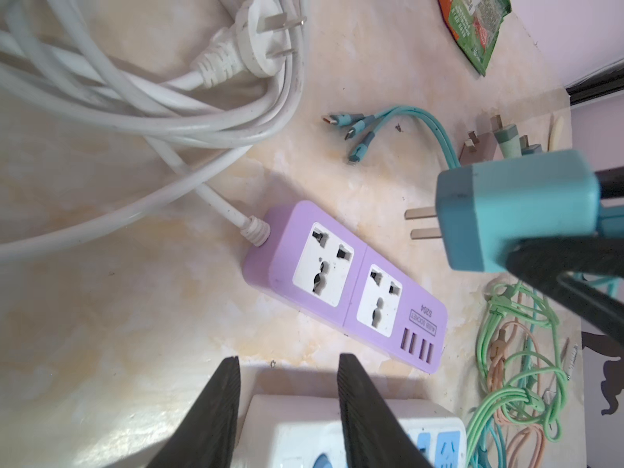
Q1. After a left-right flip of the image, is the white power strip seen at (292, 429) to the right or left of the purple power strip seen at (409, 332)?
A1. right

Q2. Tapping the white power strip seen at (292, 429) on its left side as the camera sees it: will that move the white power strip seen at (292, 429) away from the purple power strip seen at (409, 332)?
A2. no

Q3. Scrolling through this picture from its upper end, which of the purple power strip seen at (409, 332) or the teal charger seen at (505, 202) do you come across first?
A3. the teal charger

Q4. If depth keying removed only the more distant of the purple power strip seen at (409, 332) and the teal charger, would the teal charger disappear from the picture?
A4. no

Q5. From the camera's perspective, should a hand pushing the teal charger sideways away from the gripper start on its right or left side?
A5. left

